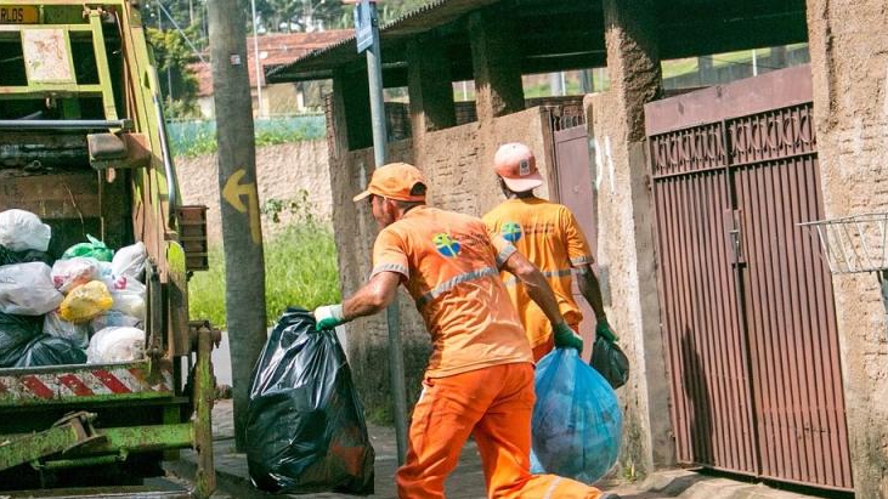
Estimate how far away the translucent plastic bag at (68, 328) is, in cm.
1283.1
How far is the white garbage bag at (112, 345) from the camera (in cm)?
1220.3
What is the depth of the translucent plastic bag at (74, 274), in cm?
1298.3
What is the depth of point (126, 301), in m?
12.983
